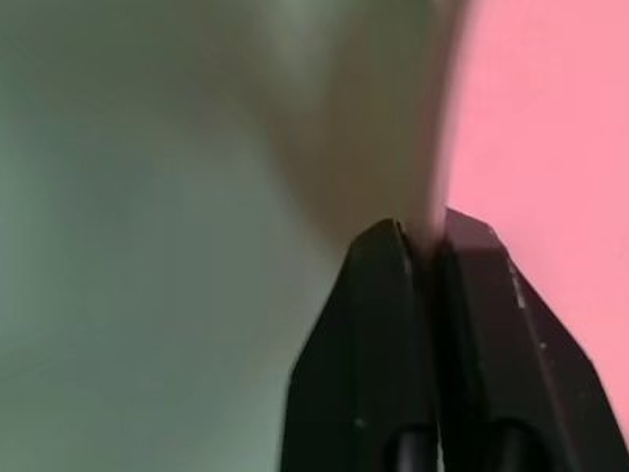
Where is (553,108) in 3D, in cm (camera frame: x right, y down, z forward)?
(4.3, -2.3, 10.6)

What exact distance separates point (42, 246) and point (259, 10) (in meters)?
0.06

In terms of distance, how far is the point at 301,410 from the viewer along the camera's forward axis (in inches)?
2.55

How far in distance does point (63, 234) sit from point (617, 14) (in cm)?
10.9

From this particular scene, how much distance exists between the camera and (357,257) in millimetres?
77

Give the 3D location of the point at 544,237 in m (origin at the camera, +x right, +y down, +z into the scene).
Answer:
(0.043, 0.000, 0.113)

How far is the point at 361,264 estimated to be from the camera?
7.6 centimetres

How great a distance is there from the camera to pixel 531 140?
10.6cm

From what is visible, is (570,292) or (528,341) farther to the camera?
(570,292)

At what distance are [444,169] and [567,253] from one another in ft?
0.15

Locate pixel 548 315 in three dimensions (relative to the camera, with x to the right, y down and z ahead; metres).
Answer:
(0.027, 0.009, 0.070)

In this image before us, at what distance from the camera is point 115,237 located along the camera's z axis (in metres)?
0.12

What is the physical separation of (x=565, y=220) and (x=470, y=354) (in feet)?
0.20

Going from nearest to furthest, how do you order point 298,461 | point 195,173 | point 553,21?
1. point 298,461
2. point 553,21
3. point 195,173

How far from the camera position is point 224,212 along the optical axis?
13.5 cm

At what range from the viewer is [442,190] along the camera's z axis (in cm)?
8.3

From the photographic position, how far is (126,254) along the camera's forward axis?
0.404 ft

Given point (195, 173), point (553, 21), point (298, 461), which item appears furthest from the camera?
point (195, 173)

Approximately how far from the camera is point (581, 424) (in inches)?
2.43

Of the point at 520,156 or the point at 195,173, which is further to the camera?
the point at 195,173

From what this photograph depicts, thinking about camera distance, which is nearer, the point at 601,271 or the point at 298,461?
the point at 298,461

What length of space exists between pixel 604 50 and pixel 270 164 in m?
0.07
